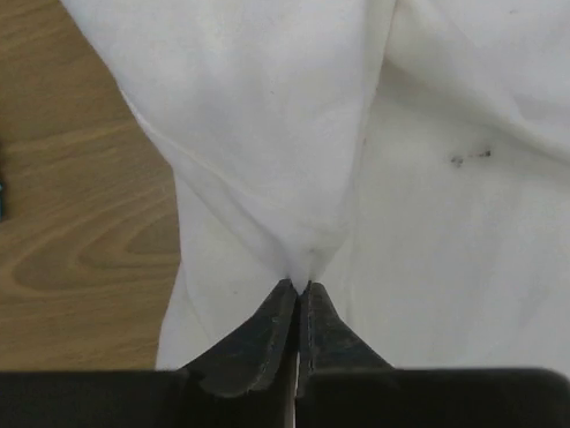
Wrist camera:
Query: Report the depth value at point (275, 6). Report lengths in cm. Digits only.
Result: 16
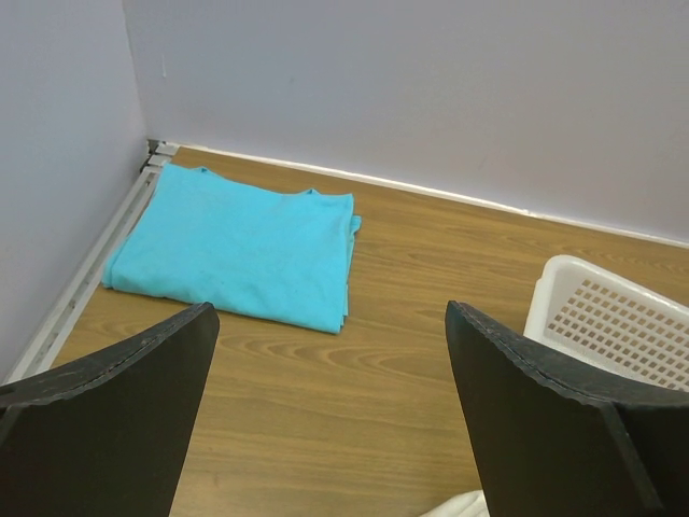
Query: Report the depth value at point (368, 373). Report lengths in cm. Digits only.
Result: 44
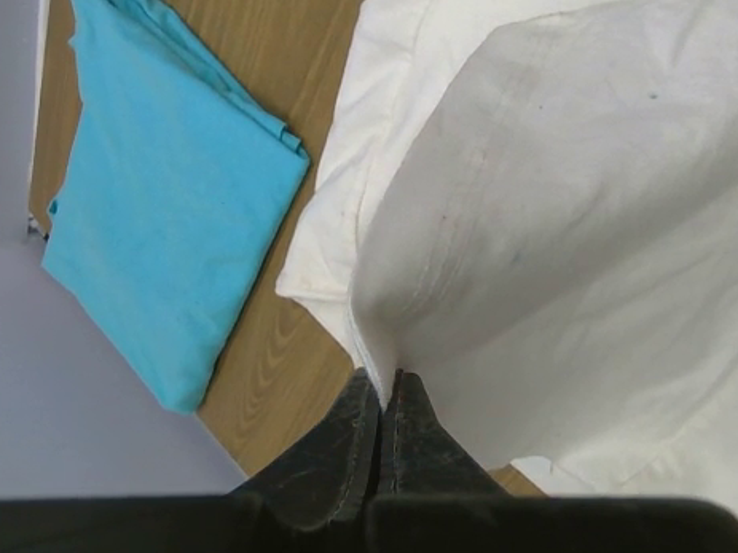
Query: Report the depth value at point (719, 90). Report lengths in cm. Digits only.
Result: 19
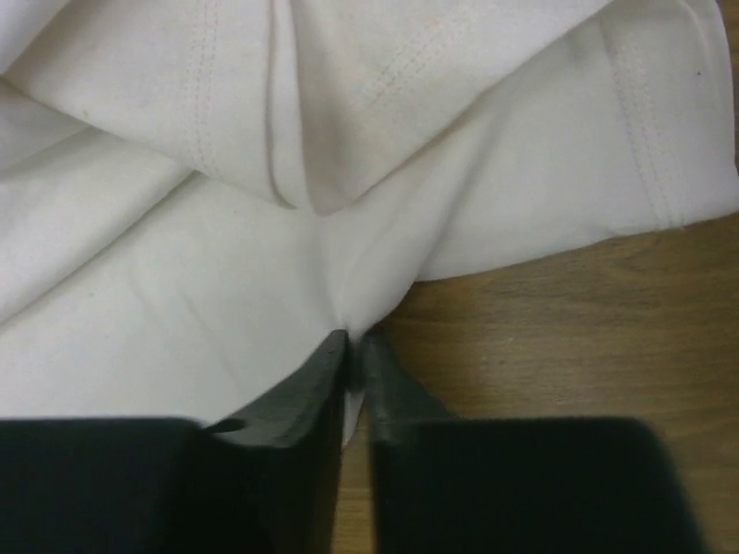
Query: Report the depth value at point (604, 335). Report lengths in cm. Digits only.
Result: 14
